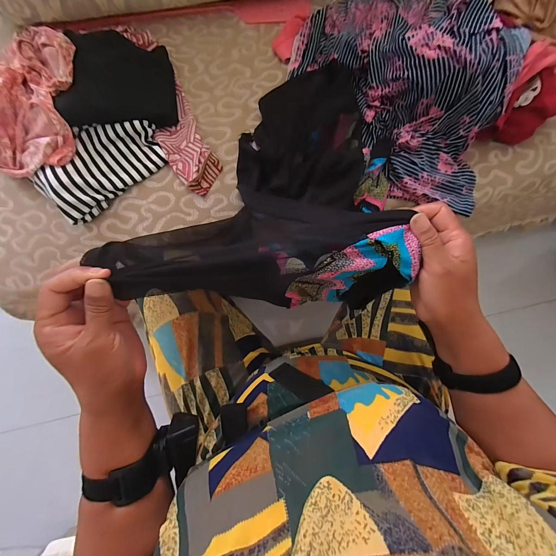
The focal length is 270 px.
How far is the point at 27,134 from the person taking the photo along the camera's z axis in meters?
0.45

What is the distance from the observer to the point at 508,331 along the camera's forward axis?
91.2 centimetres

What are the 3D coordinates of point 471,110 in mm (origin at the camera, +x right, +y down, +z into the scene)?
(311, -270, 431)

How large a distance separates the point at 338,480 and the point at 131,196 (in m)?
0.51

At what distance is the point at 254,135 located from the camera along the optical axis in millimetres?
493

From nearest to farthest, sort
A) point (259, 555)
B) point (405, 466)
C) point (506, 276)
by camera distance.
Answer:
point (259, 555), point (405, 466), point (506, 276)

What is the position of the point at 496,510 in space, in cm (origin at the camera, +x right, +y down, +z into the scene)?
(15.1, 16.0, 18.4)

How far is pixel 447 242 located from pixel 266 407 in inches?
10.96

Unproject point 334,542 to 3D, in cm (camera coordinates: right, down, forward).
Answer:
(3.7, 17.4, 17.6)

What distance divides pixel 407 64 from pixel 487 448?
0.55m

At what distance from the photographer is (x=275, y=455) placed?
0.24 m

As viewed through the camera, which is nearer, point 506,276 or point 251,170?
point 251,170

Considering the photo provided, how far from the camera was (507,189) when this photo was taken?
50.9 centimetres

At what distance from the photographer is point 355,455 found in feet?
0.73

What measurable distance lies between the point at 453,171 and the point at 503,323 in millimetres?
719

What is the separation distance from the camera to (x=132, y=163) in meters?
0.48

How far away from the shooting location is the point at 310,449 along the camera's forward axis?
0.779ft

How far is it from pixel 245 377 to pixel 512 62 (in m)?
0.64

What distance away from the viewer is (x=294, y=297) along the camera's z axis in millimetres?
315

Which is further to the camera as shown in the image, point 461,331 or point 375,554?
point 461,331

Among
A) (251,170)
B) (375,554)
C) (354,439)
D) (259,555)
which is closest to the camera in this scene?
(375,554)

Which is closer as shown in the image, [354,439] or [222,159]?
[354,439]

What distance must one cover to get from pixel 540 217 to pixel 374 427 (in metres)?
0.85
